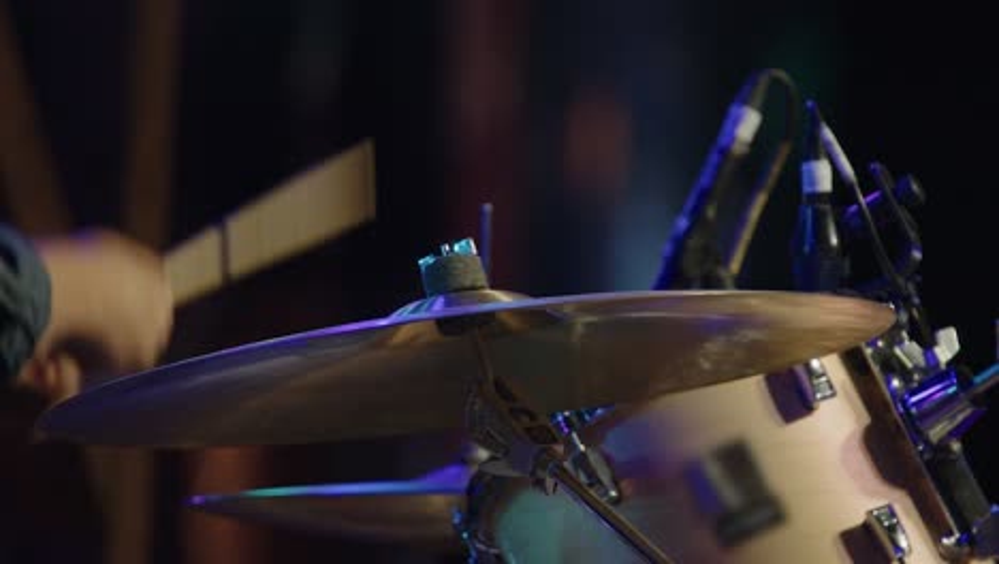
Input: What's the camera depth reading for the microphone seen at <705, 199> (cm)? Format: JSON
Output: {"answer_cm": 115.8}
